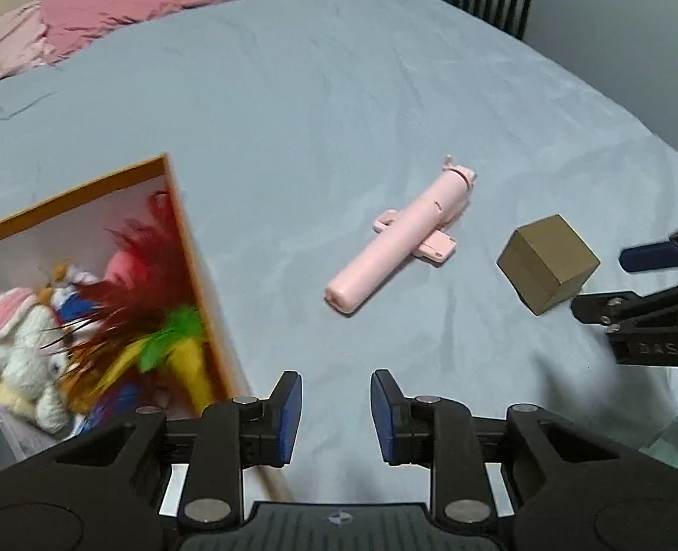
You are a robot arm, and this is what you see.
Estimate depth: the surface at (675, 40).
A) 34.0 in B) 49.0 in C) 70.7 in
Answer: A)
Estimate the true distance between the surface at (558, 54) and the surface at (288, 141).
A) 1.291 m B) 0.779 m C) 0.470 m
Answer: A)
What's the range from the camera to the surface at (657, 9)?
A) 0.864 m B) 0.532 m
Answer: A)
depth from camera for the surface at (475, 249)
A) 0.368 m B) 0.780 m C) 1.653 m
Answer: A)
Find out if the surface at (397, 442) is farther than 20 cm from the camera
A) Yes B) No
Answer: B)
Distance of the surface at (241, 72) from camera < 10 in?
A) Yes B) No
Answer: B)
